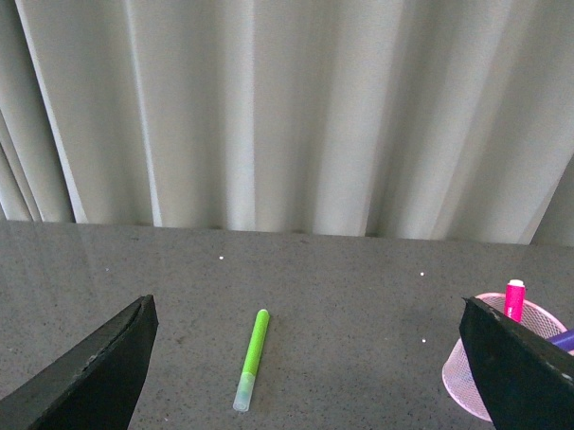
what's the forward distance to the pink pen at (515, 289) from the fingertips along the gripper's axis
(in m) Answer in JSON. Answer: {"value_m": 0.190}
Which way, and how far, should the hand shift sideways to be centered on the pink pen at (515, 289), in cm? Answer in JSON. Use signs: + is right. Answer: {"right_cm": 21.3}
